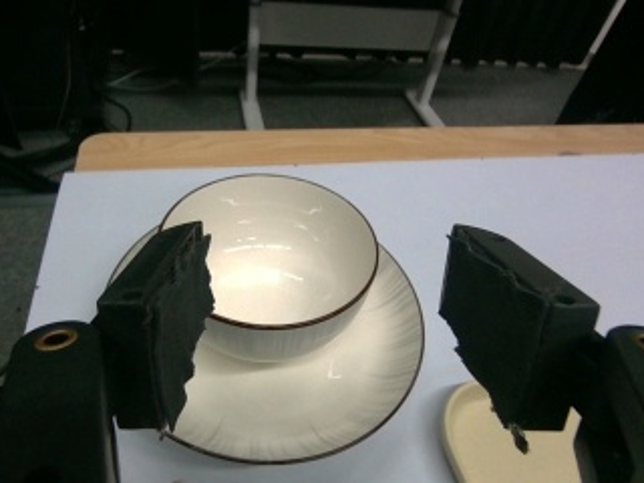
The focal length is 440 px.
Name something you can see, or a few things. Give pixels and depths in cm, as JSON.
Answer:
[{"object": "bowl", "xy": [270, 264], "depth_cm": 30.1}, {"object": "tray", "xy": [475, 449], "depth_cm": 23.7}, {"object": "plate", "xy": [343, 385], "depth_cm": 24.4}]

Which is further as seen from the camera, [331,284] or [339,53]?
[339,53]

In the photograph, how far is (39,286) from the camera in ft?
0.870

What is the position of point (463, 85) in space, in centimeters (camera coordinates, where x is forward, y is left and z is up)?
(223.2, -70.1, 77.6)

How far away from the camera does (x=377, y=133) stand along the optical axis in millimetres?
512

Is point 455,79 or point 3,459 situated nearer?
point 3,459

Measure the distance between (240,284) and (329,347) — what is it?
0.072 metres

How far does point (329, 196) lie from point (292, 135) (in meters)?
0.237

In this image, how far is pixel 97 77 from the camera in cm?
145.2

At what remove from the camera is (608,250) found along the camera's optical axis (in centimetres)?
38.4

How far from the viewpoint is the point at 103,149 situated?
1.353 feet

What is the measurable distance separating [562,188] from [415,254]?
20.3 centimetres

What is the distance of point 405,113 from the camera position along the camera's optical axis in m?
1.885

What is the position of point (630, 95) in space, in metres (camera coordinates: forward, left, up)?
(1.297, -0.865, 0.411)

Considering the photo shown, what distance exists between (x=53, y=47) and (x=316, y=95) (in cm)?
102.6

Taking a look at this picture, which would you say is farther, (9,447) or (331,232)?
(331,232)

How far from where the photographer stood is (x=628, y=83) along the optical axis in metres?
1.306

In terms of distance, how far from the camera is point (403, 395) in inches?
8.66
